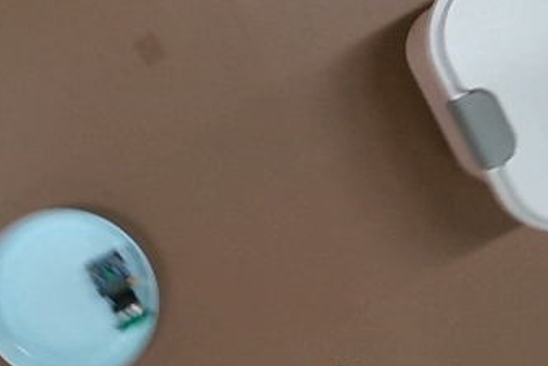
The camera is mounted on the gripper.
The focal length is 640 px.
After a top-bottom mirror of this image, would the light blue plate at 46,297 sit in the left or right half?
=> Left
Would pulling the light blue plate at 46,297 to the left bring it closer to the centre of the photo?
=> No
